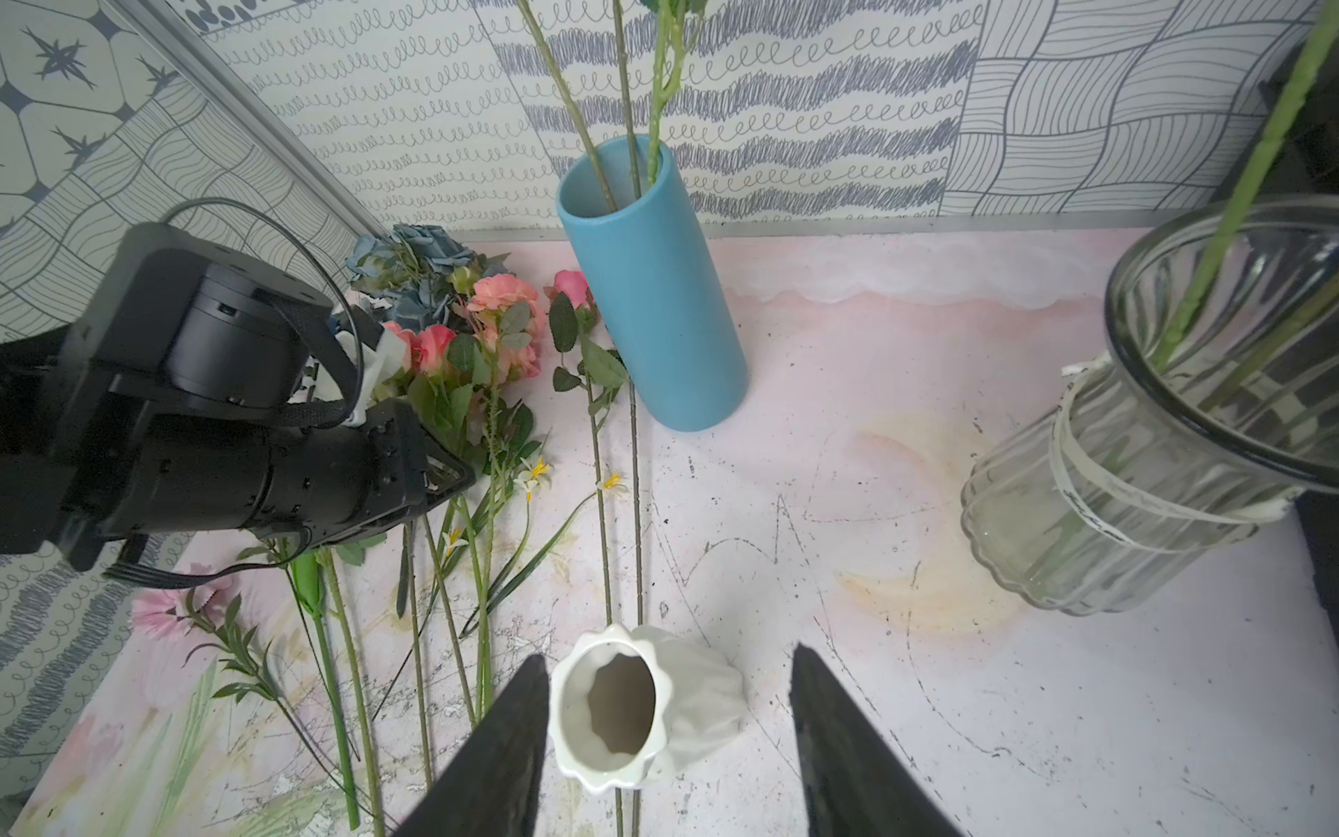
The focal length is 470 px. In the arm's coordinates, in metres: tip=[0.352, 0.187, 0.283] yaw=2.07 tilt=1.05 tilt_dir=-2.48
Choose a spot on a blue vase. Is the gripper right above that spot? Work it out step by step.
Blue vase: pixel (644, 257)
Where the gripper would land: (775, 715)
Error right in the image ≈ -0.032 m
Error up in the image ≈ 0.202 m
Image right, in the arm's axes = (cos(yaw), sin(yaw)) = (cos(2.07), sin(2.07)) = (-0.479, 0.878)
Image up, in the arm's axes = (-sin(yaw), cos(yaw)) = (-0.878, -0.479)
Move = error right * image right + error up * image up = -0.032 * (-0.479, 0.878) + 0.202 * (-0.878, -0.479) = (-0.162, -0.125) m
New position = tip + move = (0.352, 0.187) + (-0.162, -0.125) = (0.190, 0.062) m
Length of the move = sqrt((-0.162)^2 + (-0.125)^2) = 0.205 m
Lined up (within 0.02 m)? 0.205 >= 0.02, so no
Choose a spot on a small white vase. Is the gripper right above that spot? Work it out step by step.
Small white vase: pixel (625, 713)
Where the gripper would land: (775, 715)
Error right in the image ≈ -0.046 m
Error up in the image ≈ -0.003 m
Image right, in the arm's axes = (cos(yaw), sin(yaw)) = (cos(2.07), sin(2.07)) = (-0.479, 0.878)
Image up, in the arm's axes = (-sin(yaw), cos(yaw)) = (-0.878, -0.479)
Move = error right * image right + error up * image up = -0.046 * (-0.479, 0.878) + (-0.003) * (-0.878, -0.479) = (0.025, -0.039) m
New position = tip + move = (0.352, 0.187) + (0.025, -0.039) = (0.377, 0.148) m
Length of the move = sqrt(0.025^2 + (-0.039)^2) = 0.046 m
Lined up (within 0.02 m)? 0.046 >= 0.02, so no
